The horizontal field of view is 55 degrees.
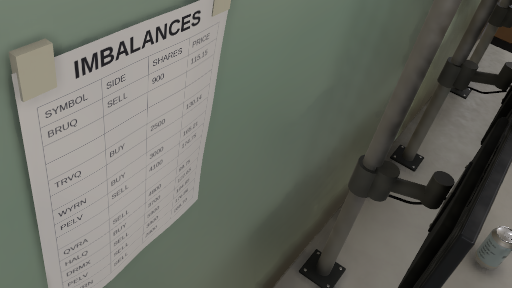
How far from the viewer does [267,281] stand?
1265 millimetres

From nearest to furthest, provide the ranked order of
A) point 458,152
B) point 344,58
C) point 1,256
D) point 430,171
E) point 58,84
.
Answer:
1. point 58,84
2. point 1,256
3. point 344,58
4. point 430,171
5. point 458,152

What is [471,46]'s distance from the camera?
131.3cm

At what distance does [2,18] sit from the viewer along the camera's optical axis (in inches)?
10.38

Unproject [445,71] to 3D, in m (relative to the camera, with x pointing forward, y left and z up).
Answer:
(1.375, -0.532, 0.204)

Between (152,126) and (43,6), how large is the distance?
162 mm

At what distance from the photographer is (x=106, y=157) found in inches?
15.42

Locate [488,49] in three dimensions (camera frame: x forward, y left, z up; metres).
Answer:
(2.346, -1.114, 0.453)

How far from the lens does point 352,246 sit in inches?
50.95

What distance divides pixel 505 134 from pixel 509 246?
52.9cm

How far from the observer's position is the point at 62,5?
0.292 m

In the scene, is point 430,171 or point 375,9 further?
point 430,171

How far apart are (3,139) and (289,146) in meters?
0.557

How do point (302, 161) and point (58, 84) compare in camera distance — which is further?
point (302, 161)

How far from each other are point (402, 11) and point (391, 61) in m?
0.177

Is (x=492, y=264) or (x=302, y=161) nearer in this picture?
(x=302, y=161)

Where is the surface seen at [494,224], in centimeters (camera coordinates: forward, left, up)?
(145.3, -70.8, -23.9)

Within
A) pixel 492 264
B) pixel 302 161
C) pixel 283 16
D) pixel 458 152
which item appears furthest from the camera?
pixel 458 152

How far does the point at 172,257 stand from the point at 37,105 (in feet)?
1.230

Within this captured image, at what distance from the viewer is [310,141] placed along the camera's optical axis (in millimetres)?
915

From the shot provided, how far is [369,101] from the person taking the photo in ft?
3.860

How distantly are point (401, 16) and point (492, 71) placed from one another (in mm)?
1398

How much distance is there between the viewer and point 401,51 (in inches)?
46.83
